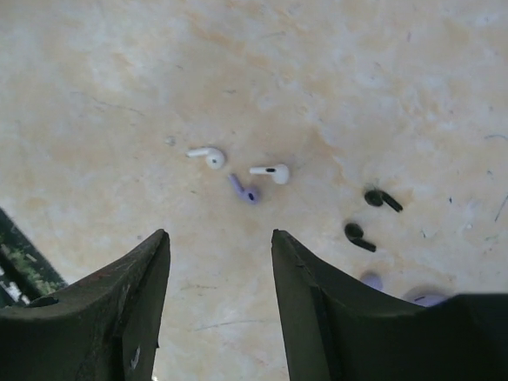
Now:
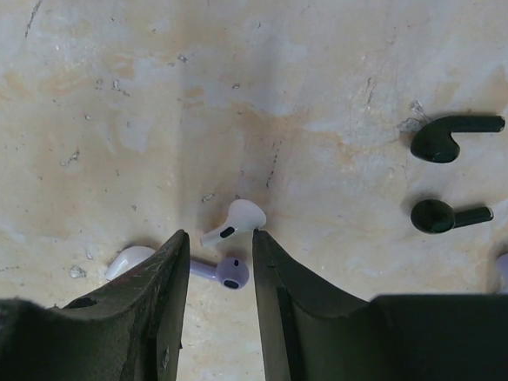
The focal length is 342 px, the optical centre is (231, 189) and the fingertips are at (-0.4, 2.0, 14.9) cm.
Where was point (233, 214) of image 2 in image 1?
[276, 167]
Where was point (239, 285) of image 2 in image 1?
[256, 200]
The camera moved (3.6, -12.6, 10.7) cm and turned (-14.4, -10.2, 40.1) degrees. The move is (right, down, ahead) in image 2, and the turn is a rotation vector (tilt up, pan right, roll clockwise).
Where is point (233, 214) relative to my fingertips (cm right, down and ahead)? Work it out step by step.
Match in image 1: (276, 167)
Lens distortion: small
Without the rotation = (276, 167) rotated by (14.4, 10.2, -40.1) degrees = (281, 33)
Disparity in y = 33 − 214 = -181 px
Pixels from centre = 33 − 189 = -156 px
Depth = (focal length × move down − pixels from centre × move ahead) / disparity = (342 × (-12.6) − (-156) × 10.7) / (-181) = (-4309.2 − (-1669.2)) / (-181) = -2640 / (-181) = 14.6 cm
Right of the camera = (x − centre x) × depth / focal length = (233 − 231) × 14.6 / 342 = 0.1 cm
Down from the camera = (y − centre y) × depth / focal length = (214 − 189) × 14.6 / 342 = 1.1 cm
From the fingertips = (right, down, depth) − fingertips = (0.1, 1.1, 14.6) − (-0.4, 2.0, 14.9) = (0.5, -0.9, -0.3) cm
Would the fingertips close on that exact spot? maybe
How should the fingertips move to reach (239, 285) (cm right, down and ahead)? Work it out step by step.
Match in image 1: (256, 200)
Lens distortion: small
Without the rotation = (256, 200) rotated by (14.4, 10.2, -40.1) degrees = (287, 77)
Disparity in y = 77 − 285 = -208 px
Pixels from centre = 77 − 189 = -112 px
Depth = (focal length × move down − pixels from centre × move ahead) / disparity = (342 × (-12.6) − (-112) × 10.7) / (-208) = (-4309.2 − (-1198.4)) / (-208) = -3110.8 / (-208) = 15.0 cm
Right of the camera = (x − centre x) × depth / focal length = (239 − 231) × 15.0 / 342 = 0.4 cm
Down from the camera = (y − centre y) × depth / focal length = (285 − 189) × 15.0 / 342 = 4.2 cm
From the fingertips = (right, down, depth) − fingertips = (0.4, 4.2, 15.0) − (-0.4, 2.0, 14.9) = (0.8, 2.2, 0.1) cm
Would the fingertips close on that exact spot? maybe
